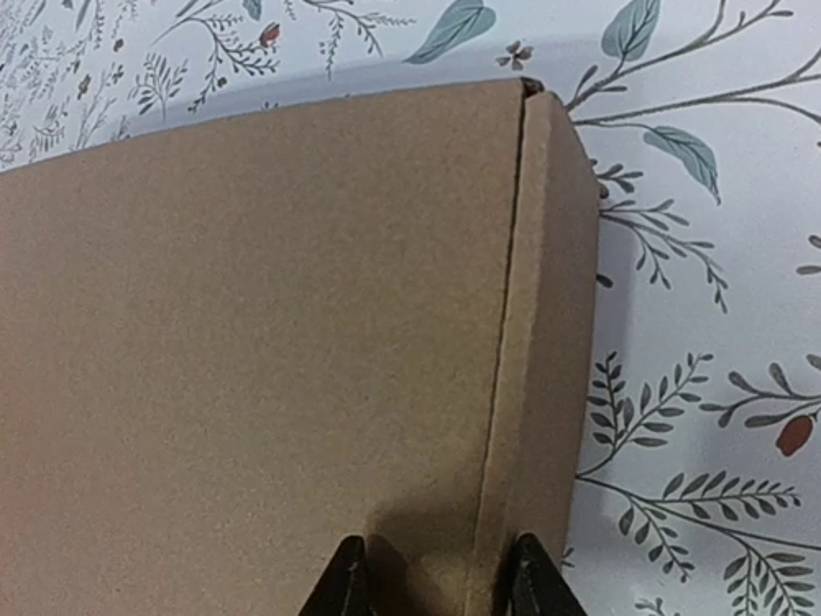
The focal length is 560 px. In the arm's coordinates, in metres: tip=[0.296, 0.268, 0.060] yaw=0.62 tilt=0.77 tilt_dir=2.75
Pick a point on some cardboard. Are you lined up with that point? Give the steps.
Cardboard: at (268, 335)
Spot straight below the gripper: (439, 559)
Offset right in the image ≈ -0.036 m
Offset up in the image ≈ 0.043 m
Image right, in the arm's axes = (cos(yaw), sin(yaw)) = (cos(0.62), sin(0.62)) = (0.814, 0.581)
Image up, in the arm's axes = (-sin(yaw), cos(yaw)) = (-0.581, 0.814)
Move = offset right · image right + offset up · image up = -0.036 · (0.814, 0.581) + 0.043 · (-0.581, 0.814) = (-0.054, 0.014) m
Goal = tip + move = (0.296, 0.268) + (-0.054, 0.014) = (0.242, 0.282) m
Length of the move = √((-0.054)² + 0.014²) = 0.056 m
Lined up (within 0.02 m)? 0.056 ≥ 0.02, so no
